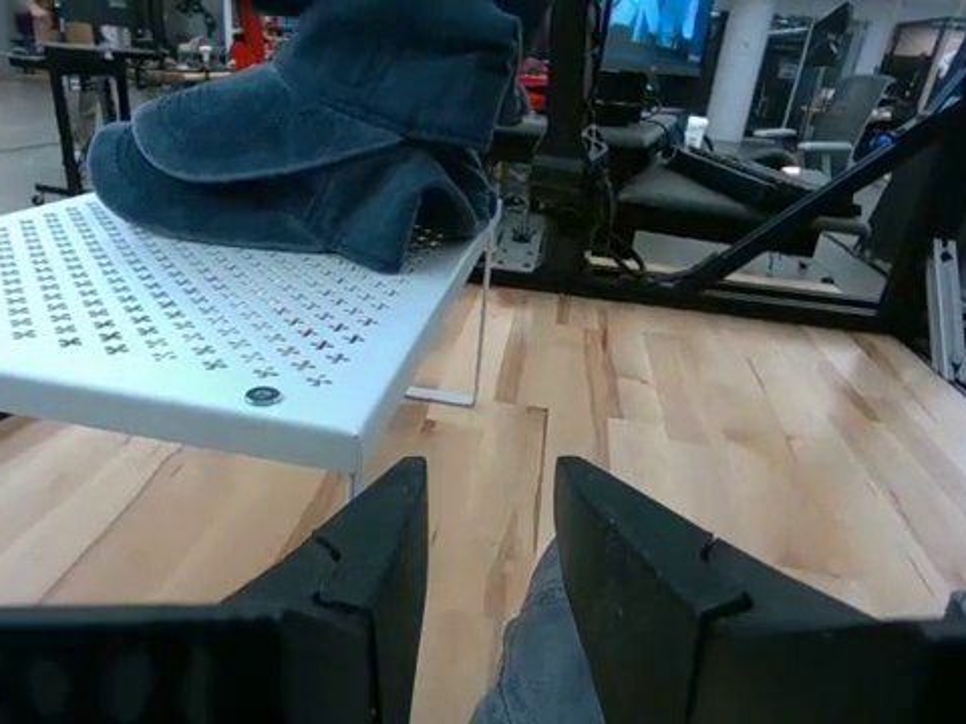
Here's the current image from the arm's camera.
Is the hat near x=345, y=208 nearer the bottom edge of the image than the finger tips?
Nope.

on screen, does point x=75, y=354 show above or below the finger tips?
Point x=75, y=354 appears above the finger tips in the picture.

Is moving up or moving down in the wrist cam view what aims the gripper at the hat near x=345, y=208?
Up, toward the hat near x=345, y=208.

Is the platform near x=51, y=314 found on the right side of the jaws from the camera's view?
nope

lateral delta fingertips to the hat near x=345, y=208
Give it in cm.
Roughly 5.2 cm left for the hat near x=345, y=208.

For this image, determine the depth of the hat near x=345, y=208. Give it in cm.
The depth is 30.4 cm.

